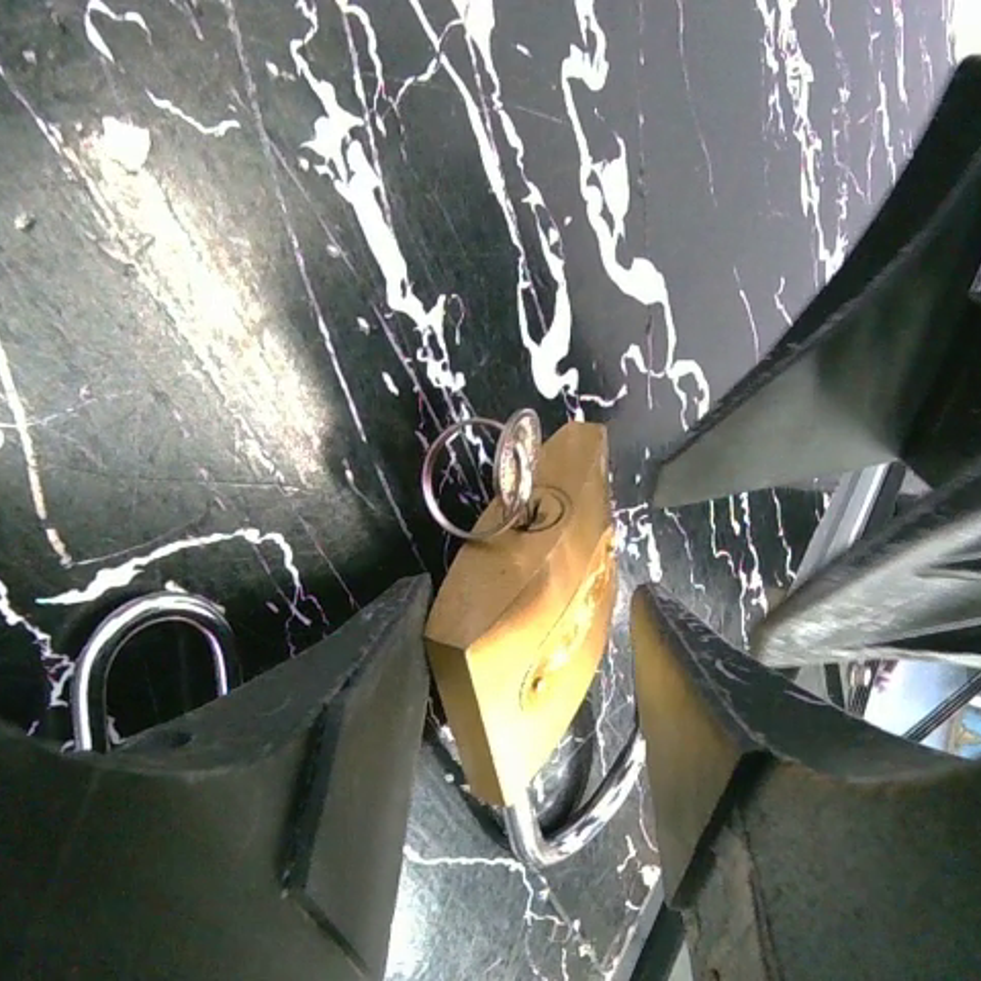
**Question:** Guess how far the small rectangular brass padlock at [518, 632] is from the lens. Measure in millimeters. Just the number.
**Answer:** 142

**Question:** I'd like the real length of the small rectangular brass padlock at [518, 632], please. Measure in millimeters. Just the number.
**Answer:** 72

